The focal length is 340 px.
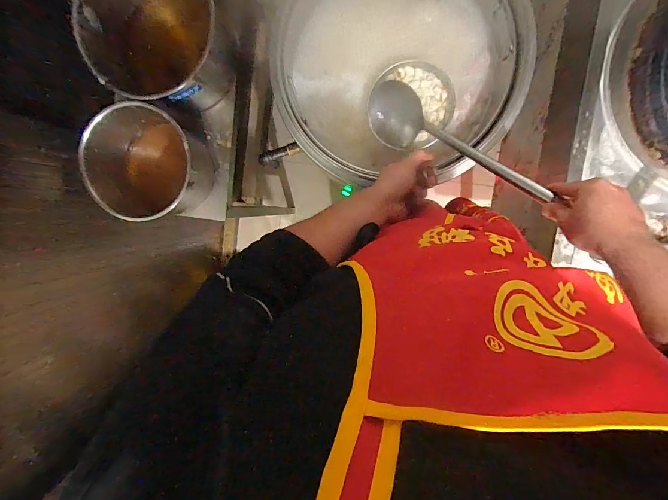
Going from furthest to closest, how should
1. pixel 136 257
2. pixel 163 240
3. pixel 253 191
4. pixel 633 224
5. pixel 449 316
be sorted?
pixel 253 191
pixel 163 240
pixel 136 257
pixel 633 224
pixel 449 316

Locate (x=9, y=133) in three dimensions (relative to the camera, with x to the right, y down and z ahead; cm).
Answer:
(-50.2, -18.0, 52.4)

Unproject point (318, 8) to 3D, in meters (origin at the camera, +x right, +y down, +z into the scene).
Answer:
(-0.030, -0.475, 0.664)

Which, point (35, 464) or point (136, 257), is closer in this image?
point (35, 464)

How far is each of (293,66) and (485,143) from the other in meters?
0.41

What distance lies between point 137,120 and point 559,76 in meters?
0.86

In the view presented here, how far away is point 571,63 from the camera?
674 millimetres

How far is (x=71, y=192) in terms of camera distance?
69.9 centimetres

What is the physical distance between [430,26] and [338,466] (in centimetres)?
81.8

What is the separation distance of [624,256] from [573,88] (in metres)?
0.44

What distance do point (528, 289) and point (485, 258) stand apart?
2.28 inches

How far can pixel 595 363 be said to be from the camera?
0.673ft

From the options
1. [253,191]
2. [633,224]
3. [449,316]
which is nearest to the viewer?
[449,316]

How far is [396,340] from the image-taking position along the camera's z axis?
21.8 centimetres

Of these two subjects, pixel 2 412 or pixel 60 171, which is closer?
pixel 2 412

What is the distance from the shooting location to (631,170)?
681mm

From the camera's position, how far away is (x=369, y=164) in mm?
751

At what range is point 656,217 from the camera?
2.259ft

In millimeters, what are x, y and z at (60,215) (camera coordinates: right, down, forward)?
(-571, -73, 707)

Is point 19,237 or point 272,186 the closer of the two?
point 19,237

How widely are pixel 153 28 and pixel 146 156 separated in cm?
23.0

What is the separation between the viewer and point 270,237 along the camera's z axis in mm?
442

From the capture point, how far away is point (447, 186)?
145.0cm
